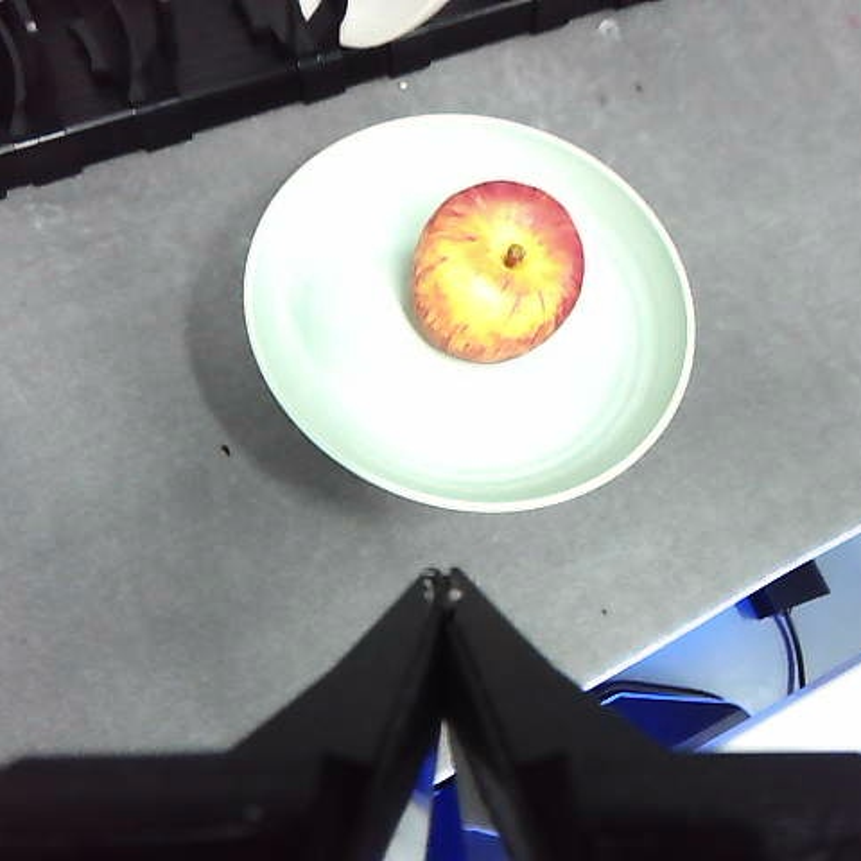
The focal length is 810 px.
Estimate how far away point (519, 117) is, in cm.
43.2
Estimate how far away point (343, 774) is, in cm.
6.3
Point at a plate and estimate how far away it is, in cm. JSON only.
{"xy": [526, 431], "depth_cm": 35.8}
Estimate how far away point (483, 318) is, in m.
0.336
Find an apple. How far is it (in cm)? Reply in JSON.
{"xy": [497, 259], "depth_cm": 33.1}
